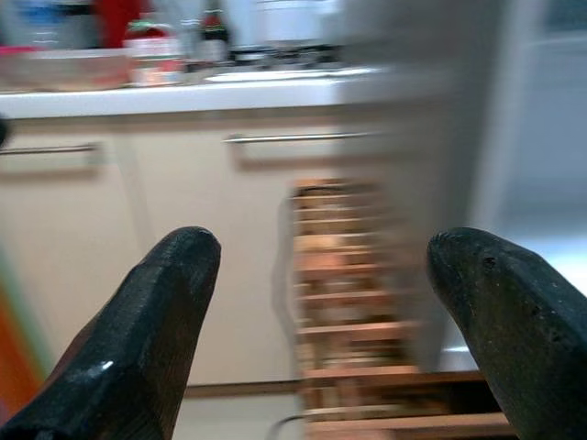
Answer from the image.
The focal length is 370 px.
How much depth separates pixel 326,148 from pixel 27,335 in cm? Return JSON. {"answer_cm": 19.1}
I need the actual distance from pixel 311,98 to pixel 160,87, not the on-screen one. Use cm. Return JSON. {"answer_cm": 25.5}
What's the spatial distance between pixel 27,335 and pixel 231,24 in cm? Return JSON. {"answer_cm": 89.0}
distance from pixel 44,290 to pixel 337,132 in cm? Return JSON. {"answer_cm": 70.6}
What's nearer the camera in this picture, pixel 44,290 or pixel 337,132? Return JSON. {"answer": "pixel 337,132"}
